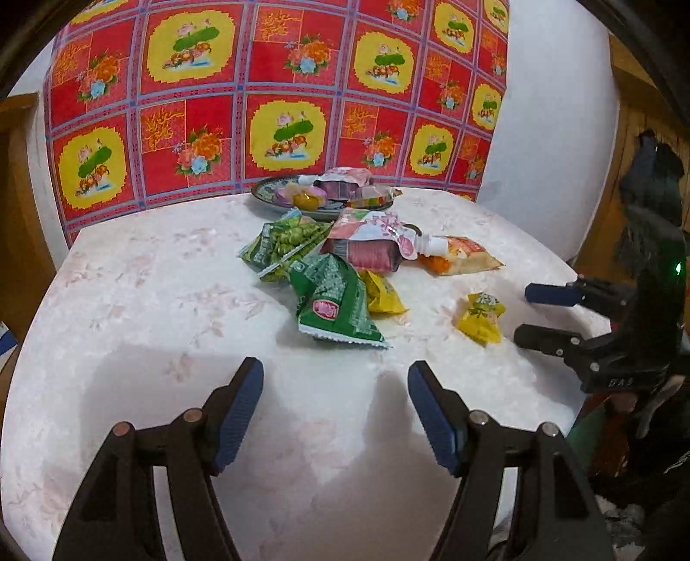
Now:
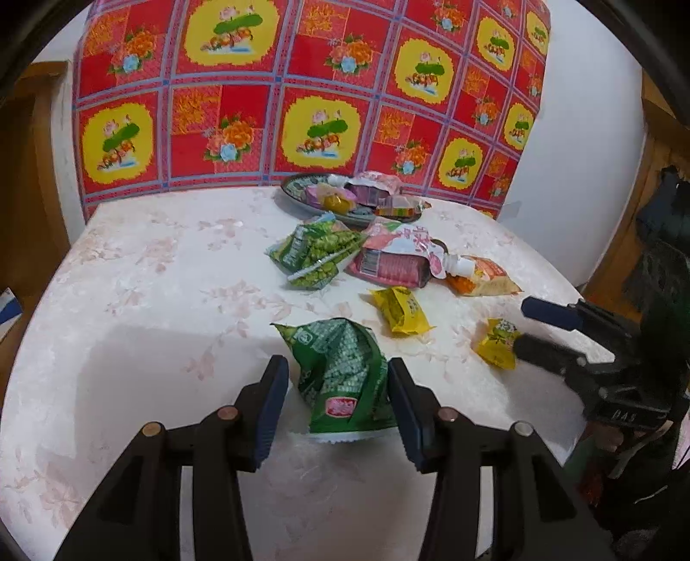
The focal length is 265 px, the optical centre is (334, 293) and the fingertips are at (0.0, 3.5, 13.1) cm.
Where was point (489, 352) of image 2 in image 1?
[472, 328]
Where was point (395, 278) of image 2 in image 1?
[367, 265]
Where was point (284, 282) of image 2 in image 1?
[256, 280]
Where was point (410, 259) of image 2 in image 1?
[379, 244]
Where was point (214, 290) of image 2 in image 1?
[190, 294]
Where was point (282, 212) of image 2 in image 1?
[254, 216]
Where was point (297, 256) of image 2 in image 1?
[265, 254]
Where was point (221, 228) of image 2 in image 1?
[195, 238]
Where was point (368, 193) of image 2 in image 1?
[338, 188]
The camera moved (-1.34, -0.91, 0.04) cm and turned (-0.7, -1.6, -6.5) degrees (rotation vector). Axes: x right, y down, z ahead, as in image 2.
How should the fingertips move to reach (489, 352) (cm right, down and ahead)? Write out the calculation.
Match in image 1: (472, 328)
Lens distortion: too large to triangulate
Estimated depth ≈ 15.6 cm
Right of the camera ≈ 10.7 cm
Down from the camera ≈ 4.0 cm
From the fingertips = (right, down, depth) - fingertips = (10.7, 4.0, 15.6) - (0.0, 3.5, 13.1) = (10.7, 0.5, 2.5) cm
Is that point where the fingertips would close? no
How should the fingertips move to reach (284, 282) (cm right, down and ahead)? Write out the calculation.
Match in image 1: (256, 280)
Lens distortion: too large to triangulate
Estimated depth ≈ 18.3 cm
Right of the camera = (x - centre x) · depth / focal length = (284 - 334) · 18.3 / 265 = -3.5 cm
Down from the camera = (y - centre y) · depth / focal length = (282 - 293) · 18.3 / 265 = -0.8 cm
From the fingertips = (right, down, depth) - fingertips = (-3.5, -0.8, 18.3) - (0.0, 3.5, 13.1) = (-3.5, -4.3, 5.2) cm
Is that point where the fingertips would close? no
